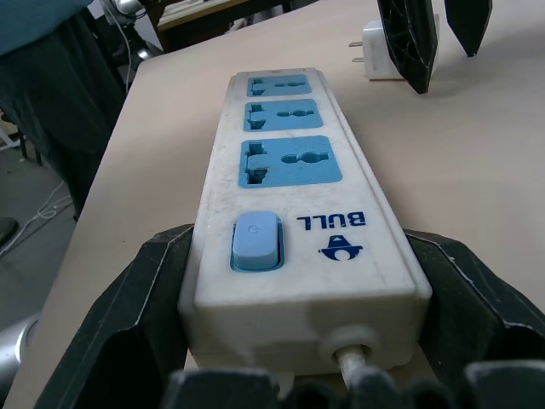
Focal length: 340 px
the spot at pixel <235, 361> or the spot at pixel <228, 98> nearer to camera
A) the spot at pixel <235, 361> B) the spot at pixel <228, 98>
A
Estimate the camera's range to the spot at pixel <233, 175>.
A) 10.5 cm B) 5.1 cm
A
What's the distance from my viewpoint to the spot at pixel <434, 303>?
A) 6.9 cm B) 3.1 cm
A
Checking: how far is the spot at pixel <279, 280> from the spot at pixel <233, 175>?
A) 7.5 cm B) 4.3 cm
B
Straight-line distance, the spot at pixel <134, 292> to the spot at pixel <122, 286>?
0.4 cm
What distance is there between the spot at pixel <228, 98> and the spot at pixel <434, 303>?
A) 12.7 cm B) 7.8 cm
A
